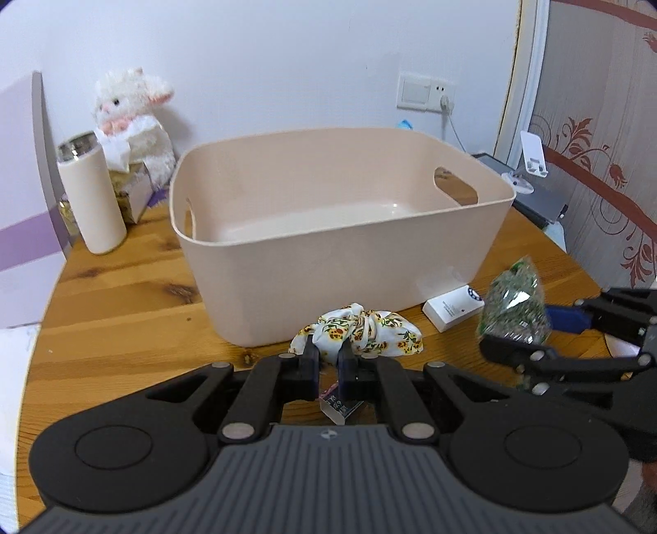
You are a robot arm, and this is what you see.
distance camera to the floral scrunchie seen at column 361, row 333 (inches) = 5.4
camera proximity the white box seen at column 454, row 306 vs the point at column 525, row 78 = white box seen at column 454, row 306
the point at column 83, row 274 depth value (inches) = 11.6
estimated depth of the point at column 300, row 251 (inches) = 6.9
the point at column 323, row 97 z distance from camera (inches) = 22.9
